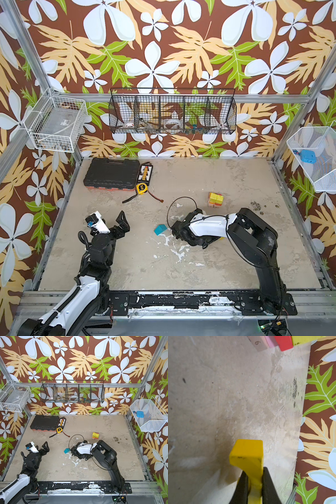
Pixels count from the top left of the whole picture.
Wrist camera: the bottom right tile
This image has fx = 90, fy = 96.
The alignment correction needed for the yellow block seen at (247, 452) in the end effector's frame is 0 in to the left and 1 in up.
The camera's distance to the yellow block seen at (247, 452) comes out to 3 in.
